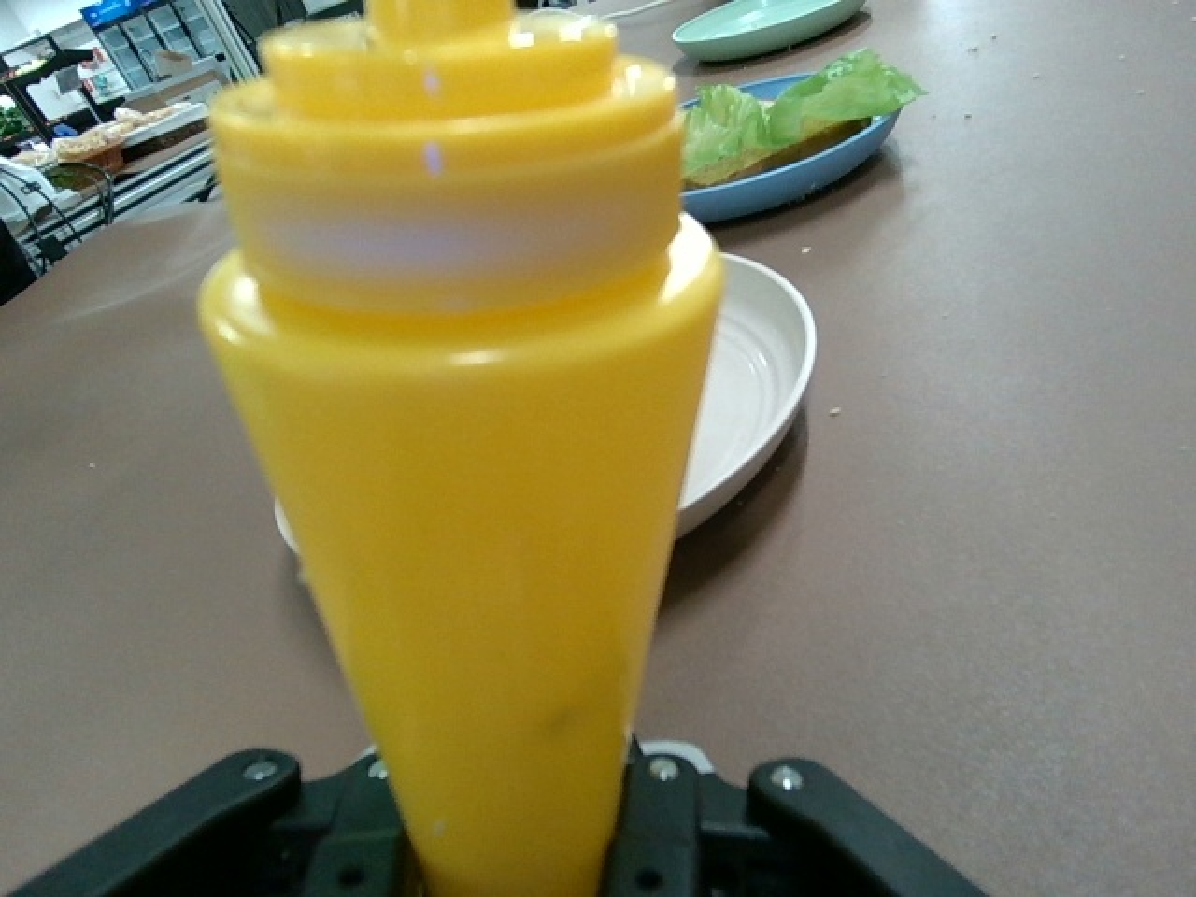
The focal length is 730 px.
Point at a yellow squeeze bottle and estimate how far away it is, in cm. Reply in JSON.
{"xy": [458, 313], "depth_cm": 5.4}
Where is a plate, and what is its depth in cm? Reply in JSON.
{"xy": [761, 28], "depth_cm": 64.5}
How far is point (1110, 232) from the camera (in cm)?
27.6
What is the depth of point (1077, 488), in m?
0.188
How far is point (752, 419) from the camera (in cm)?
23.2
